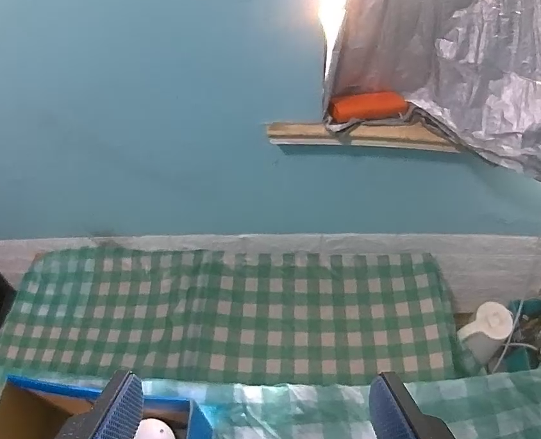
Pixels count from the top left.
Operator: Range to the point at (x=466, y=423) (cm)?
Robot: 38.5
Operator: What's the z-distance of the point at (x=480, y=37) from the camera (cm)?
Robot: 62.9
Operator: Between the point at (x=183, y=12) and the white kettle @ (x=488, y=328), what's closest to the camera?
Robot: point at (x=183, y=12)
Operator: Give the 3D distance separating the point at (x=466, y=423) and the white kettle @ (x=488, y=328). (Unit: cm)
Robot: 67.3
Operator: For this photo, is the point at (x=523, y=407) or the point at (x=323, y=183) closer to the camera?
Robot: point at (x=523, y=407)
